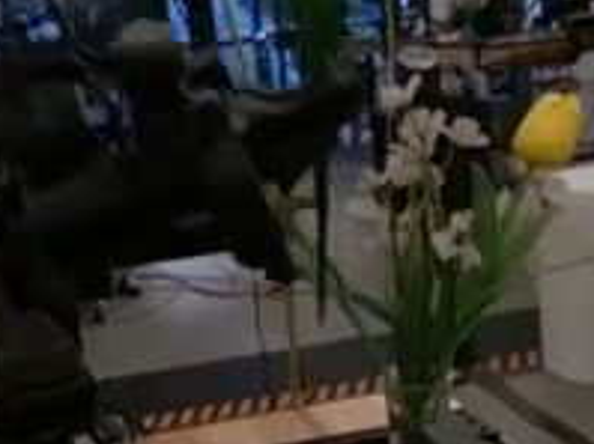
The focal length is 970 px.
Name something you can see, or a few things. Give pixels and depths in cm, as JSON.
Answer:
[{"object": "yellow tulip", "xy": [547, 129], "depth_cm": 65.0}]

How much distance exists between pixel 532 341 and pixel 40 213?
312.4cm

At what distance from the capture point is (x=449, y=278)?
64.9 cm

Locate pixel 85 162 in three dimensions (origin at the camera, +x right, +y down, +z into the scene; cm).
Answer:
(-12.6, -3.6, 56.6)

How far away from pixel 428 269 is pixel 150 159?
205mm

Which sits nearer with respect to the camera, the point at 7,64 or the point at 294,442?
the point at 7,64

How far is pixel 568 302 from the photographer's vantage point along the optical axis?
3149mm

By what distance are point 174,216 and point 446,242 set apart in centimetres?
18.5

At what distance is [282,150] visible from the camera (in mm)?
541

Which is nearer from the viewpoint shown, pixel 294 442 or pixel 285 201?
pixel 285 201

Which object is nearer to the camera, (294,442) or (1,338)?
(1,338)

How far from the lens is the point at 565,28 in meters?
5.09

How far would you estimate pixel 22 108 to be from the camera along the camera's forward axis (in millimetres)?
561

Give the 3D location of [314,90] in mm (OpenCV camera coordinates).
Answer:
(7, -71, 550)

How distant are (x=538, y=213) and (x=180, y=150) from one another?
0.825ft

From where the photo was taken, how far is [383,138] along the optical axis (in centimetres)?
67.6

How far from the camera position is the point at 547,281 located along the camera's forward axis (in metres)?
3.19

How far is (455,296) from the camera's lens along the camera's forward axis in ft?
2.14
